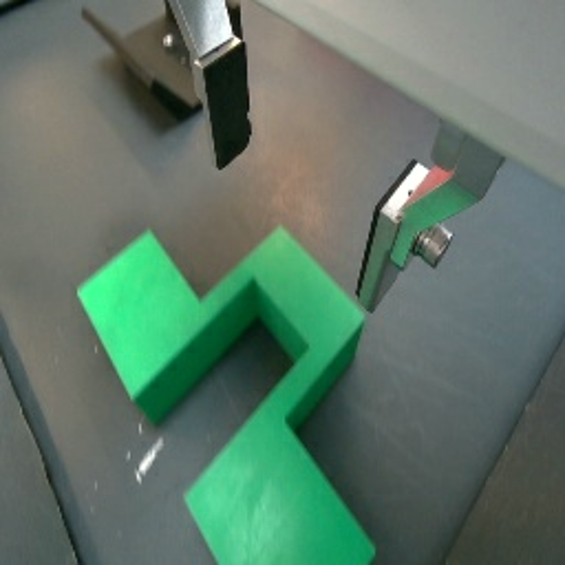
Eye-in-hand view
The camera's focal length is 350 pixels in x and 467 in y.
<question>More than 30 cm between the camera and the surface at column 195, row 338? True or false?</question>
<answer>False</answer>
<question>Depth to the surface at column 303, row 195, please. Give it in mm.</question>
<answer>The camera is 243 mm from the surface at column 303, row 195.</answer>
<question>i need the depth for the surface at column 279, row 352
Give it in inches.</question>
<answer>Close to 7.6 in.</answer>
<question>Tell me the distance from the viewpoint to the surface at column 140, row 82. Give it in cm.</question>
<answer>It's about 31.1 cm away.</answer>
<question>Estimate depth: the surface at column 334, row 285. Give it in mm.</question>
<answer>Depth: 174 mm.</answer>
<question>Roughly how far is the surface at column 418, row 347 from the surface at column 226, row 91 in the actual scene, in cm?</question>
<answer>~14.2 cm</answer>
